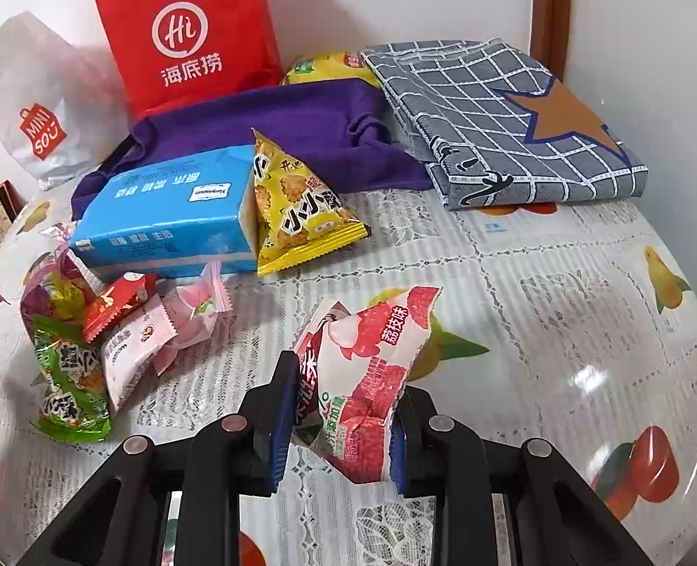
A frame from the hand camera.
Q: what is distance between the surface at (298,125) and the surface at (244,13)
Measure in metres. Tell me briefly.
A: The surface at (298,125) and the surface at (244,13) sit about 0.175 m from each other.
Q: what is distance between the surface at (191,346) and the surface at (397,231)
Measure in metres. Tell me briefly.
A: The surface at (191,346) and the surface at (397,231) sit about 0.161 m from each other.
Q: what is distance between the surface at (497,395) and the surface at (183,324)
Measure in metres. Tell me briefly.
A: The surface at (497,395) and the surface at (183,324) sit about 0.175 m from each other.
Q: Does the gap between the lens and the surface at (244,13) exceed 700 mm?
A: No.
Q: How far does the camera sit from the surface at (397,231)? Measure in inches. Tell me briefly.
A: Relative to the camera, the surface at (397,231) sits at a depth of 9.2 in.
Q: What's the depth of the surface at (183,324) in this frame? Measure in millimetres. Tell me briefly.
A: From the viewpoint of this photo, the surface at (183,324) is 166 mm away.
